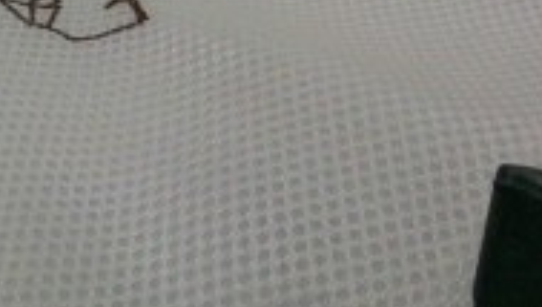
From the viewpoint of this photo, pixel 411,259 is 0.149 m away.
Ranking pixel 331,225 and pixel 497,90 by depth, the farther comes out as pixel 497,90.
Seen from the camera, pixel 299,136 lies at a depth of 0.167 m.
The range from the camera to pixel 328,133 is 0.168 m.
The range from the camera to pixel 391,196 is 0.159 m.
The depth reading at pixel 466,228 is 0.153 m.
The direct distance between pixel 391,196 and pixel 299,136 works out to 0.027 m.
